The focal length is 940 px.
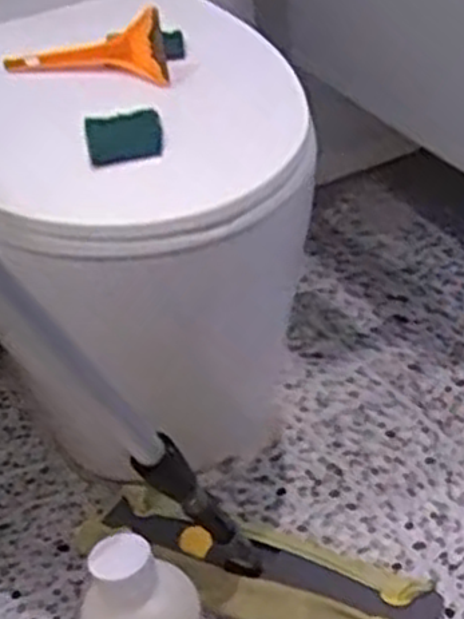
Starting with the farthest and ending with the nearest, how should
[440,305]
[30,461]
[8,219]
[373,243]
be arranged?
[373,243] → [440,305] → [30,461] → [8,219]

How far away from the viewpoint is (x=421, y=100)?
1.356m

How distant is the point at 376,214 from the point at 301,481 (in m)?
0.597

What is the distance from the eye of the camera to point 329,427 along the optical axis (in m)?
1.112

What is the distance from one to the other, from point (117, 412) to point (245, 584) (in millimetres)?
239

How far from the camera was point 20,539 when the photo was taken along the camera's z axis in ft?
3.444

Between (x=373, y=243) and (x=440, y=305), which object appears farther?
(x=373, y=243)

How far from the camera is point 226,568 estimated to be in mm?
915

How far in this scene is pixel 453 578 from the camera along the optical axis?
0.905 meters

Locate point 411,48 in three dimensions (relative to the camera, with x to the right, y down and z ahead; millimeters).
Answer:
(247, -352, 1333)

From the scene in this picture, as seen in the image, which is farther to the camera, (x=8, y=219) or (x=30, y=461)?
(x=30, y=461)

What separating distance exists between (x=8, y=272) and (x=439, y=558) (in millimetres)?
532

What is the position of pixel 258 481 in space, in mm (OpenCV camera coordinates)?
(29, 194, 1050)

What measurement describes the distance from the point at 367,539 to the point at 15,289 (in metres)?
0.487

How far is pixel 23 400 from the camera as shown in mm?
1248

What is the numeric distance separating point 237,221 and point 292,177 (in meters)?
0.062

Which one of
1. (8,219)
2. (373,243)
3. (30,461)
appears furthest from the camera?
(373,243)

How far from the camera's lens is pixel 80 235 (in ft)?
2.287

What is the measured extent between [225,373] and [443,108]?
0.681 meters

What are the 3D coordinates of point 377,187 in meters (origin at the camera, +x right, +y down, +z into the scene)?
(0.238, -0.195, 1.560)

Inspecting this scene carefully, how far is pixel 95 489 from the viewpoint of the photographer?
42.64 inches

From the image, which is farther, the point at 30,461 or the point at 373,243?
the point at 373,243

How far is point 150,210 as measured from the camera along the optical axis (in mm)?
1205
